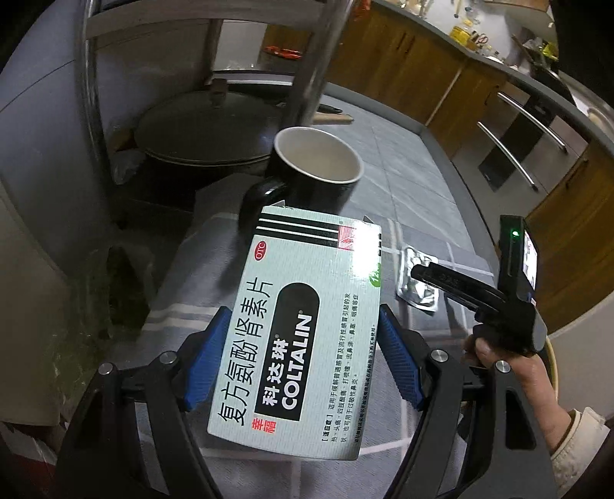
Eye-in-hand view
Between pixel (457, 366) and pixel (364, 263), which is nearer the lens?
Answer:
It's pixel (457, 366).
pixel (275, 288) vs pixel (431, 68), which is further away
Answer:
Pixel (431, 68) sits farther back.
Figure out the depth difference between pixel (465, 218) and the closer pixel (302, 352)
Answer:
It's 79.8 centimetres farther away.
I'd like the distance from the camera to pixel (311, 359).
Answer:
Somewhere near 9.6 centimetres.
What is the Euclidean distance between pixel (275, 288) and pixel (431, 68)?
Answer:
Around 166.0 centimetres.
